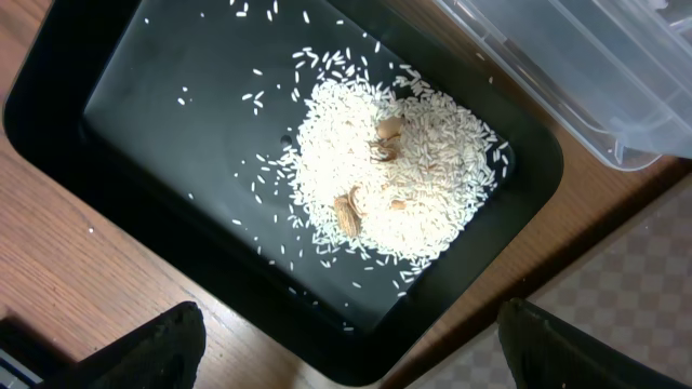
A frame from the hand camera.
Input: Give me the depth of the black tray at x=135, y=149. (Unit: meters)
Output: 0.239m.
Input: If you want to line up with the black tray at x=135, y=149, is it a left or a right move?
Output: Left, I think.
